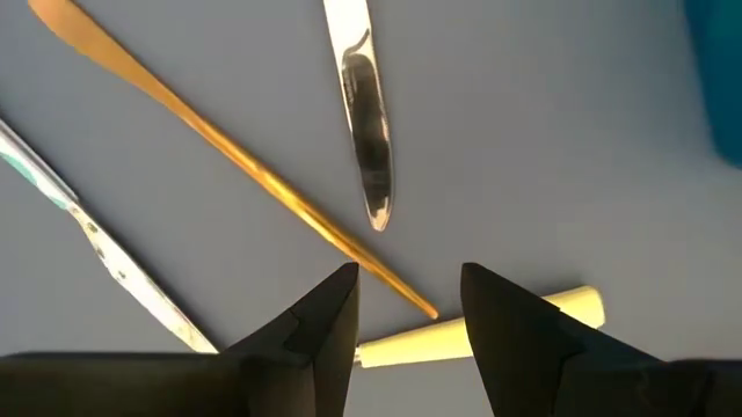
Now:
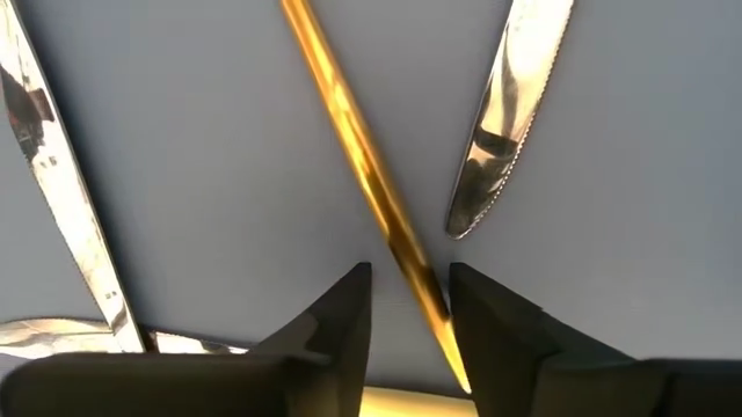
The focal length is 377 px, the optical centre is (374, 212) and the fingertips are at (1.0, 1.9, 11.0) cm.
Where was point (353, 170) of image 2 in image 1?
[302, 219]
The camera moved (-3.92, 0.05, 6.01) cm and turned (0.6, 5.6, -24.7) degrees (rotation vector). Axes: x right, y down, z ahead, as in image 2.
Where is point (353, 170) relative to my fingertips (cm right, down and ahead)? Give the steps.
In image 1: (302, 219)
Lens distortion: small
Without the rotation = (302, 219) rotated by (-0.6, -5.6, 24.7) degrees = (267, 184)
Parallax in x = 267 - 353 = -86 px
Pixels from centre = 267 - 374 = -107 px
Depth = (focal length * move right - pixels from centre * move ahead) / parallax = (377 * (-3.92) - (-107) * 6.01) / (-86) = (-1477.84 - (-643.07)) / (-86) = -834.77 / (-86) = 9.7 cm
Right of the camera = (x - centre x) * depth / focal length = (353 - 374) * 9.7 / 377 = -0.5 cm
Down from the camera = (y - centre y) * depth / focal length = (170 - 212) * 9.7 / 377 = -1.1 cm
Offset = (right, down, depth) - fingertips = (-0.5, -1.1, 9.7) - (1.0, 1.9, 11.0) = (-1.5, -3.0, -1.3) cm
Between the fingers? no
